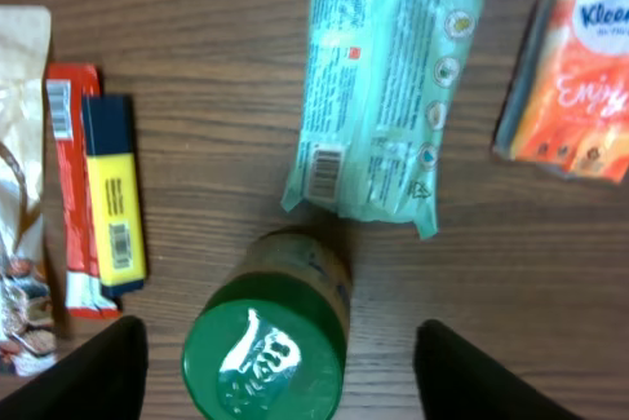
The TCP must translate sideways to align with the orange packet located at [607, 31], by 129 mm right.
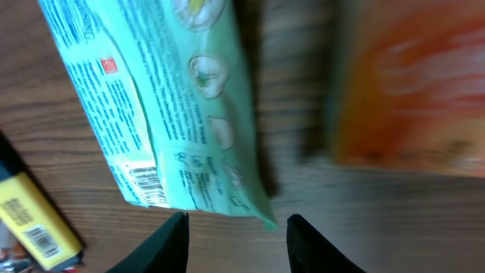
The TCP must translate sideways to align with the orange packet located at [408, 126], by 45 mm right.
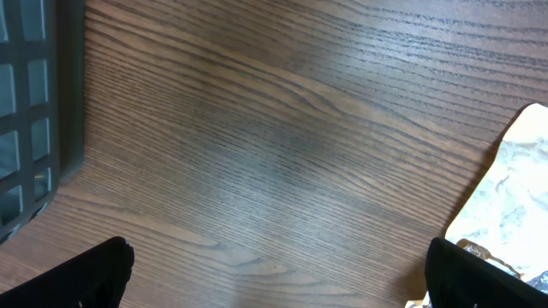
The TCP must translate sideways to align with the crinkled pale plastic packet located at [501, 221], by 159 mm right.
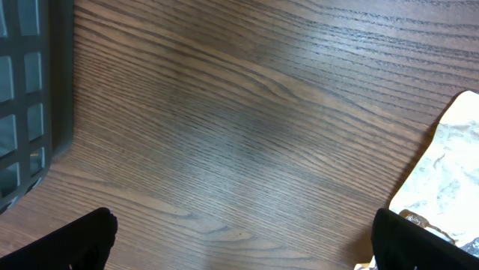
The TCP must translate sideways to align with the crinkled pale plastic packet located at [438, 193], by 158 mm right.
